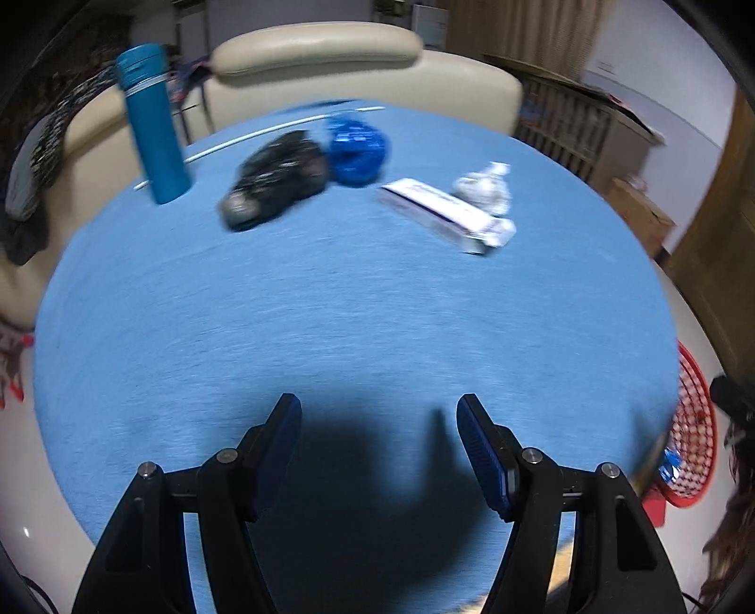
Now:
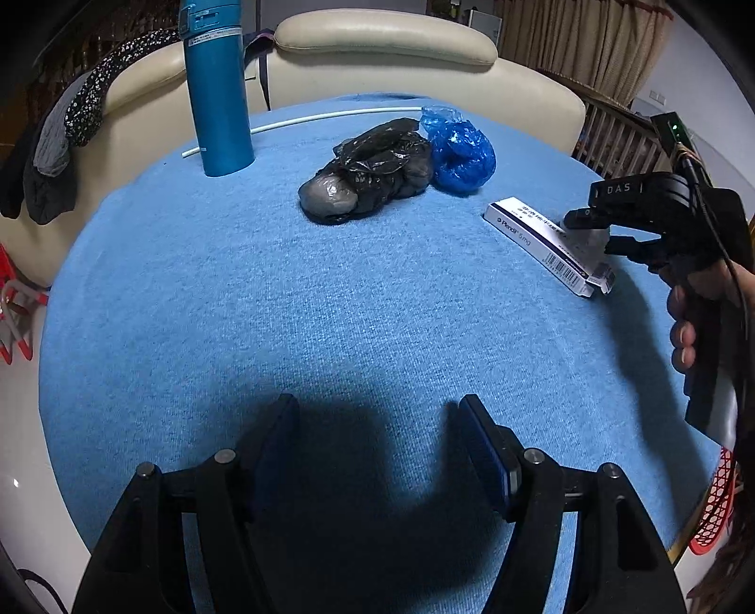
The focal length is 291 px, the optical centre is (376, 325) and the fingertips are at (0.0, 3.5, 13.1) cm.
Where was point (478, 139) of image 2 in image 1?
[369, 134]
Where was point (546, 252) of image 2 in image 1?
[430, 220]
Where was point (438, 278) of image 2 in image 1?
[321, 258]
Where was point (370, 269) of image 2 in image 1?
[267, 261]
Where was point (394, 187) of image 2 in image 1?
[292, 190]
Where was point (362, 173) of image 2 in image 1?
[259, 184]
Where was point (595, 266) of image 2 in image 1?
[484, 223]
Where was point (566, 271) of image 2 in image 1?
[450, 233]
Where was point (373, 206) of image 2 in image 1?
[276, 209]
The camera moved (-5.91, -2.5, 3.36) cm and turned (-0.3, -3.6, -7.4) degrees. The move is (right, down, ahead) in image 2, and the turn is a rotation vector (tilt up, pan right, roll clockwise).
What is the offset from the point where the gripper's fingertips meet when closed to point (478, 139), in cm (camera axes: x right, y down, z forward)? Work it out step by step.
Same point in image 1: (369, 134)
Lens distortion: too large to triangulate
Depth ≈ 20.6 cm
Right of the camera ≈ 9.0 cm
Down from the camera ≈ -16.3 cm
Offset = (right, down, depth) − fingertips = (9.0, -16.3, 20.6) − (0.0, 3.5, 13.1) = (9.0, -19.8, 7.5) cm
Would the fingertips close on that exact spot? no
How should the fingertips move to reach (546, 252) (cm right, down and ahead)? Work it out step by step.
Same point in image 1: (430, 220)
Lens distortion: too large to triangulate
Depth ≈ 19.0 cm
Right of the camera ≈ 13.0 cm
Down from the camera ≈ -5.5 cm
Offset = (right, down, depth) − fingertips = (13.0, -5.5, 19.0) − (0.0, 3.5, 13.1) = (13.0, -9.0, 5.9) cm
Would the fingertips close on that exact spot? no
